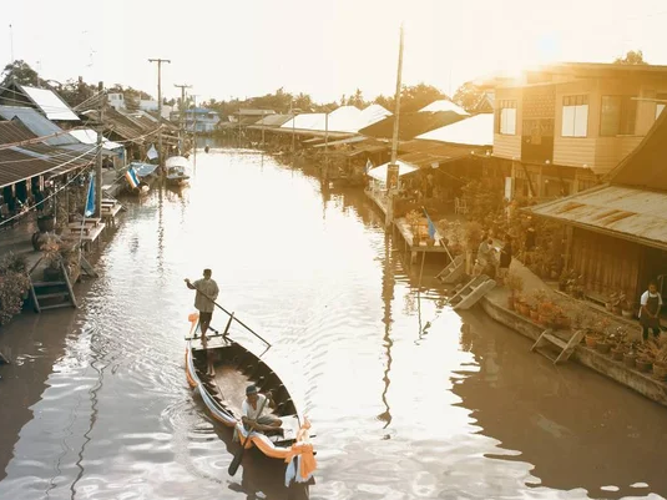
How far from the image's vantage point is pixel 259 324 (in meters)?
21.0

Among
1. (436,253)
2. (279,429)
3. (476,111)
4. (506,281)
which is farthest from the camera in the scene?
(476,111)

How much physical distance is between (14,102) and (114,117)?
20.4 m

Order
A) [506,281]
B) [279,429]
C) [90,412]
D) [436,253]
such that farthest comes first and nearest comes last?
[436,253]
[506,281]
[90,412]
[279,429]

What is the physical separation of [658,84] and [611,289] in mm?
8254

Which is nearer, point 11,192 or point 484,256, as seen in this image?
point 484,256

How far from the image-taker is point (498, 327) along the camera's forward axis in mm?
20896

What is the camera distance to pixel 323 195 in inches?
2073

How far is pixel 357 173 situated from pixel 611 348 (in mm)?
42807

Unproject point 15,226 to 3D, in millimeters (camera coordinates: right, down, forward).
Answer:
(-12733, -949, 29708)

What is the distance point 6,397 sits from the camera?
1538cm

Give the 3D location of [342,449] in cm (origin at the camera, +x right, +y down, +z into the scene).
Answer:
(16, 361, 1331)

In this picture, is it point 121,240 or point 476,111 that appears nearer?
point 121,240

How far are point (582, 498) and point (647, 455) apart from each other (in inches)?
86.1

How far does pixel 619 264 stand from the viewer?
19325mm

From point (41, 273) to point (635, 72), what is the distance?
64.4 ft

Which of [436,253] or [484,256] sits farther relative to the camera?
[436,253]

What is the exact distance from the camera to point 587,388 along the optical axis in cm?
1611

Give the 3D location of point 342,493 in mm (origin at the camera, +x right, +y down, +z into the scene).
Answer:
(141, 3909, 11820)

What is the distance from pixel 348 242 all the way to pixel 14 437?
22.1 metres

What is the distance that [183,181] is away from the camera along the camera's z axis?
5539cm

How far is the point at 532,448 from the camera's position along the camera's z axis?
1348cm

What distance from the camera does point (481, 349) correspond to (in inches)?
756
